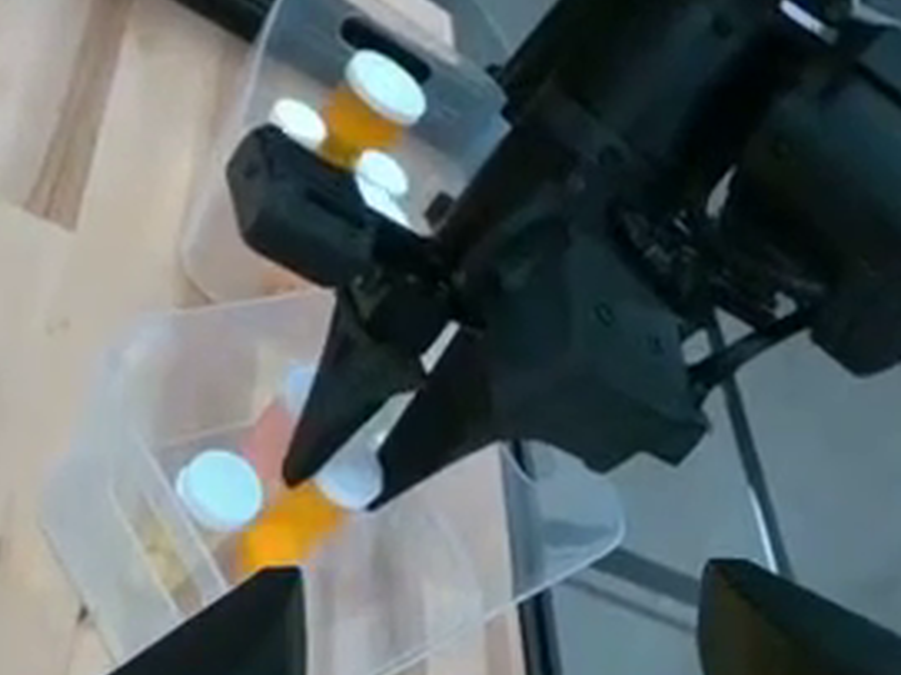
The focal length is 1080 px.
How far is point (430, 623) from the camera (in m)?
0.459
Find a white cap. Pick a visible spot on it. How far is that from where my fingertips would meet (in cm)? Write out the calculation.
Where the fingertips would meet: at (499, 612), depth ≈ 11.0 cm
White cap: at (214, 483), depth ≈ 34.5 cm
Ahead = object depth - fingertip depth = 34.5 - 11.0 = 23.5 cm
Right of the fingertips ≈ -6.9 cm
Down from the fingertips ≈ 0.0 cm
Distance = √(ahead² + right² + down²) = √(23.5² + (-6.9)² + 0.0²) = 24.5 cm
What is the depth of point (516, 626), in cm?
48.9
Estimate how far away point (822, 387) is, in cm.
303.2
